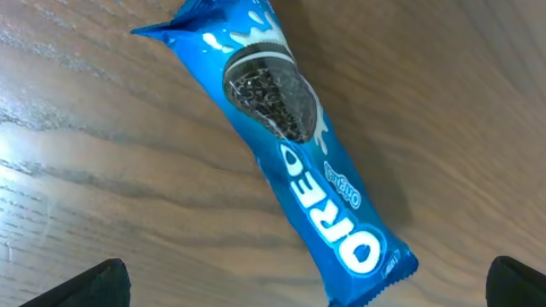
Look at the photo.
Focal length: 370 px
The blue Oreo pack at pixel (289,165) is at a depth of 16.1 cm.
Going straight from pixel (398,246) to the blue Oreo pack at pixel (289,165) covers 8.8 cm.
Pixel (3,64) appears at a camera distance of 15.9 cm.
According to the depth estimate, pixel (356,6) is 19.2 cm from the camera.
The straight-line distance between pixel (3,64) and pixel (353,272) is 18.3 cm.
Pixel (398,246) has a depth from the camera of 20.1 cm.
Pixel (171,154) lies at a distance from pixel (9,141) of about 6.7 cm.
